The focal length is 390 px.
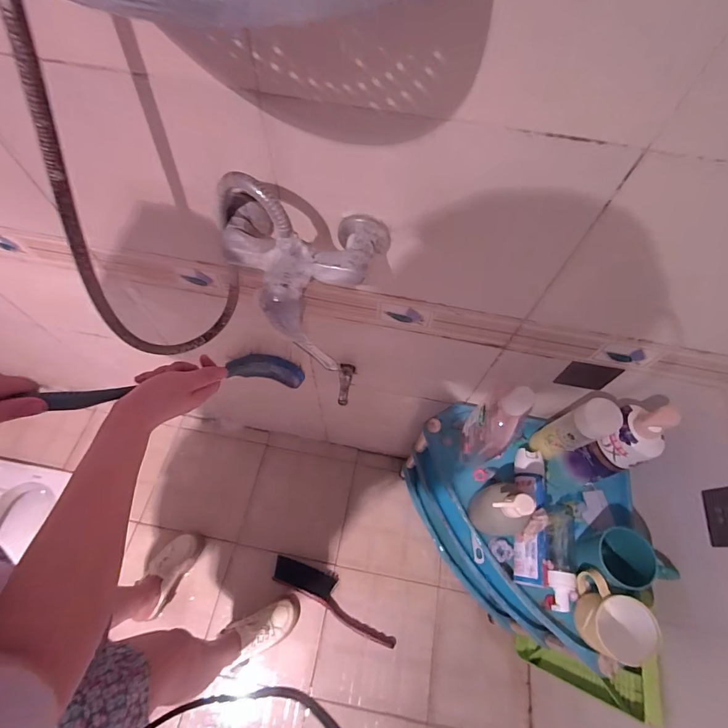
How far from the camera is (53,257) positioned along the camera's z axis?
24.80 inches

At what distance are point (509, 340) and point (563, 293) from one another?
13.0 cm

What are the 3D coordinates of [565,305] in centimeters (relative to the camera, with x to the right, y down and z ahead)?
(25.0, -7.2, 47.7)

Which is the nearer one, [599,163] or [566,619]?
[599,163]

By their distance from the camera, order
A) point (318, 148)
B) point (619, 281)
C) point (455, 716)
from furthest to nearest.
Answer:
1. point (455, 716)
2. point (619, 281)
3. point (318, 148)

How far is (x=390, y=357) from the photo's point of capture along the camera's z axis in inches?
28.38

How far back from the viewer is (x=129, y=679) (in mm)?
491

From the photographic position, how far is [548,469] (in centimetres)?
75.1

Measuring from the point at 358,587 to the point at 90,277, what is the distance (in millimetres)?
1027

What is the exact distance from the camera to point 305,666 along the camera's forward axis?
1000 millimetres

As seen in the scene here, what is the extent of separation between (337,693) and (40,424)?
1.219m

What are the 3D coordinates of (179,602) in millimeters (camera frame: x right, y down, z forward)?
(-505, 652, 1053)

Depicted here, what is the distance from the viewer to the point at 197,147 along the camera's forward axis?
15.87 inches

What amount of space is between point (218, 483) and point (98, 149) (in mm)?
1035

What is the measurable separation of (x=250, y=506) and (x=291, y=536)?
0.163 metres

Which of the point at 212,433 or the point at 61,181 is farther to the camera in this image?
the point at 212,433

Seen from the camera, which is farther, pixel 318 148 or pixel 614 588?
pixel 614 588

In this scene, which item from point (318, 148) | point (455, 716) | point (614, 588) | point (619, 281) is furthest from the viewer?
point (455, 716)

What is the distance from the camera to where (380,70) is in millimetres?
301

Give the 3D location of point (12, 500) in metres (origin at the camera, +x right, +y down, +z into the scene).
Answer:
(-1.041, 0.403, 1.140)

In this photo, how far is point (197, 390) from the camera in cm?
43.5

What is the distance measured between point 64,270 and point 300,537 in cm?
89.1

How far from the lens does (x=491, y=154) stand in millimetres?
344
